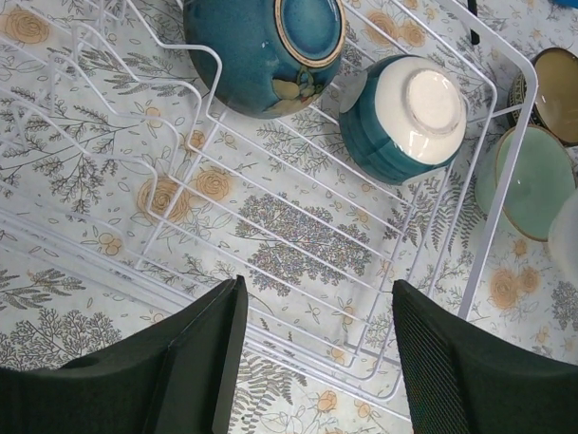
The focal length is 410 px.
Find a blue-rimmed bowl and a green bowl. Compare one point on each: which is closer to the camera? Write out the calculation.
Blue-rimmed bowl: pixel (402, 104), depth ≈ 32.1 cm
Green bowl: pixel (543, 185), depth ≈ 44.4 cm
Depths: 32.1 < 44.4
Closer to the camera: blue-rimmed bowl
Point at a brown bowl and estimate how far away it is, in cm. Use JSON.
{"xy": [565, 113], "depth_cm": 47.3}
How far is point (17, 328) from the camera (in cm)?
27.8
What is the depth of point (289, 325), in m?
0.355
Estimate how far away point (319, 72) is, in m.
0.284
